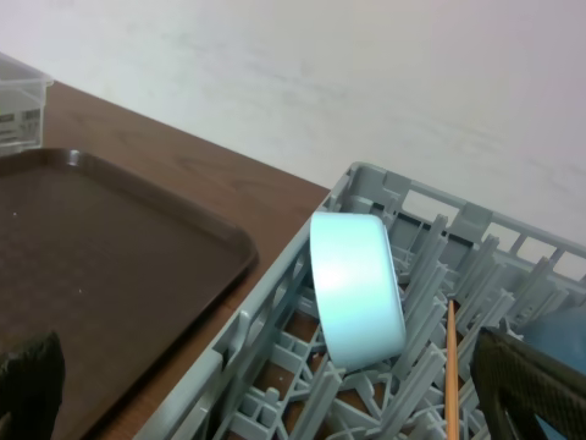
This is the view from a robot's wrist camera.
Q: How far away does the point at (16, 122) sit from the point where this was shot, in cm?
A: 42 cm
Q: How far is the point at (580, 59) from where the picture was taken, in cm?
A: 48 cm
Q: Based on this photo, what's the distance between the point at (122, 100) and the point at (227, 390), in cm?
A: 62 cm
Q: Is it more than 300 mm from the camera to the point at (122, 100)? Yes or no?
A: Yes
